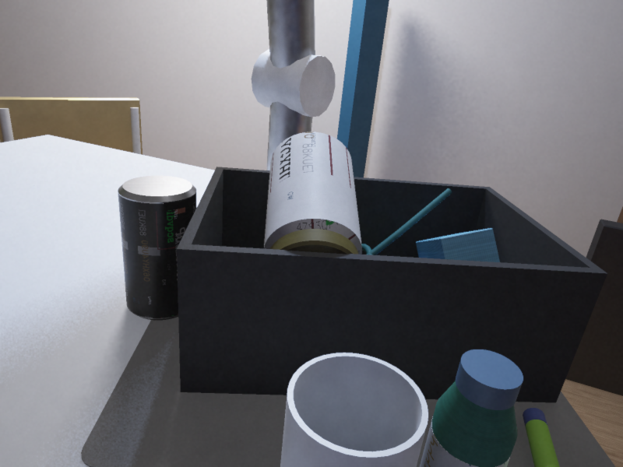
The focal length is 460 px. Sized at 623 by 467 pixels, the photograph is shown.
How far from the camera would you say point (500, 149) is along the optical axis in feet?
8.617

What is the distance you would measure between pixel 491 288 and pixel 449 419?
121mm

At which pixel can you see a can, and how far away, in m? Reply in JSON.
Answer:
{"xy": [153, 241], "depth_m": 0.387}

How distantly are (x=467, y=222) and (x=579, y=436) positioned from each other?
24.0 cm

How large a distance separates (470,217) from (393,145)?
89.67 inches

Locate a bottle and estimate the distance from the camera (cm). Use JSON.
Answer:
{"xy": [476, 414], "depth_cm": 22.4}

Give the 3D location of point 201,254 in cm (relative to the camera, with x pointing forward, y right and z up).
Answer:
(29.9, -7.2, -1.4)

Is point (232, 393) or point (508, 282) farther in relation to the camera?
point (232, 393)

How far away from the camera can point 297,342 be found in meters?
0.332

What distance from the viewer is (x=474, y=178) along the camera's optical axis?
8.894ft

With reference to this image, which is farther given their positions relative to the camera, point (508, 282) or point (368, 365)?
point (508, 282)

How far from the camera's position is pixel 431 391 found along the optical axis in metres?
0.358

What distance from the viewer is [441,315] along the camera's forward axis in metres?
0.330

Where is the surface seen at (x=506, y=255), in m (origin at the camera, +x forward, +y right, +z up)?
(0.447, 0.191, -0.022)

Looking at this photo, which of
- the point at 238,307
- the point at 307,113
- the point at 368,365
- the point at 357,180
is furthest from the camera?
the point at 307,113

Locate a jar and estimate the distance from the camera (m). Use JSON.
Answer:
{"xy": [312, 197], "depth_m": 0.331}

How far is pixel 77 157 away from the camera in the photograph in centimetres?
87.7

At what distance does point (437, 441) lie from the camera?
9.47 inches

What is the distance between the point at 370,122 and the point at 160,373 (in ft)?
7.306

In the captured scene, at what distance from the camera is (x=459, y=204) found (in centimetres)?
50.4
